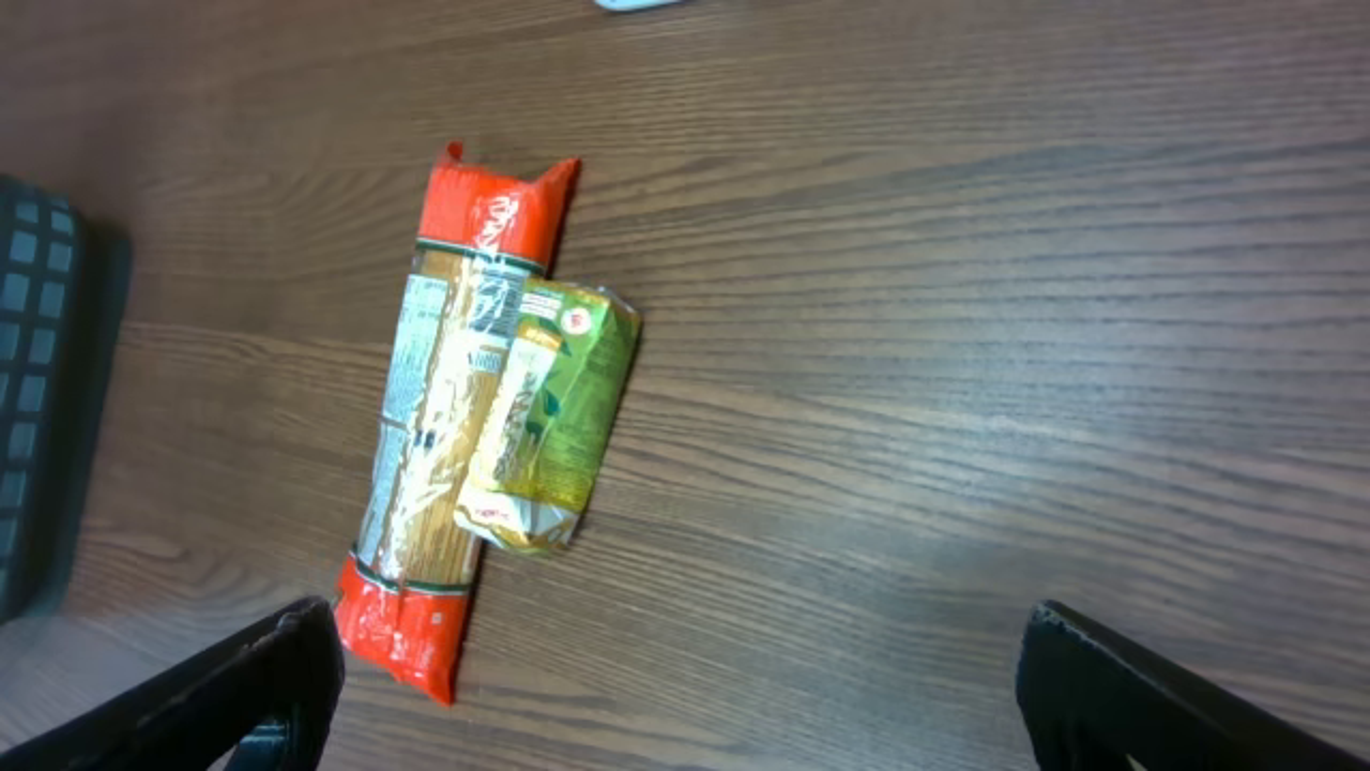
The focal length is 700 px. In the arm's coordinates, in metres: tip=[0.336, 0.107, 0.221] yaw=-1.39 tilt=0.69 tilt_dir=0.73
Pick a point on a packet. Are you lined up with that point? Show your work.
Packet: at (544, 437)
Spot straight below the gripper: (886, 533)
Gap right in the image ≈ -0.156 m
Gap up in the image ≈ 0.043 m
Image right, in the arm's axes = (cos(yaw), sin(yaw)) = (cos(-1.39), sin(-1.39)) = (0.180, -0.984)
Image up, in the arm's axes = (-sin(yaw), cos(yaw)) = (0.984, 0.180)
Move = gap right * image right + gap up * image up = -0.156 * (0.180, -0.984) + 0.043 * (0.984, 0.180) = (0.014, 0.161) m
Target = tip + move = (0.336, 0.107) + (0.014, 0.161) = (0.350, 0.268) m
Length of the move = sqrt(0.014^2 + 0.161^2) = 0.162 m
Lined up (within 0.02 m)? 0.162 >= 0.02, so no
